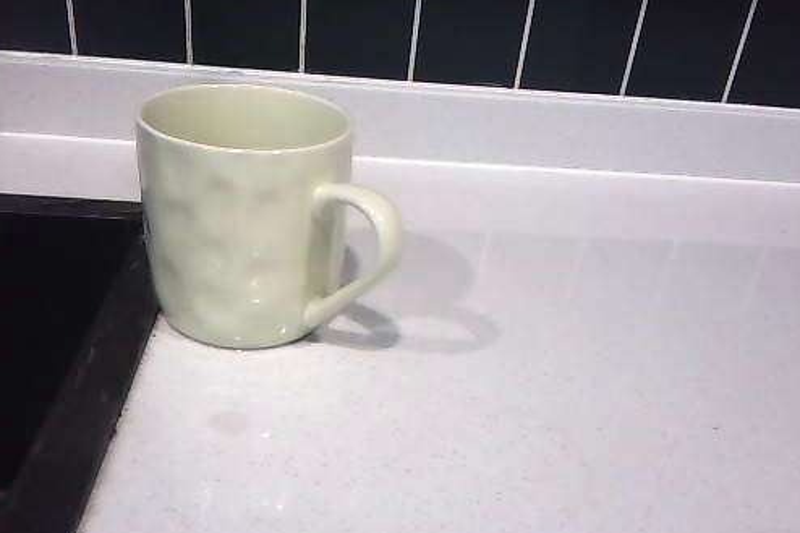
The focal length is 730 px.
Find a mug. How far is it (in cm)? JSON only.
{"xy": [243, 164], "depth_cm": 26.8}
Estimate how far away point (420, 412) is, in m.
0.291
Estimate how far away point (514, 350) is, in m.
0.334
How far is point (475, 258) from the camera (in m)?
0.413
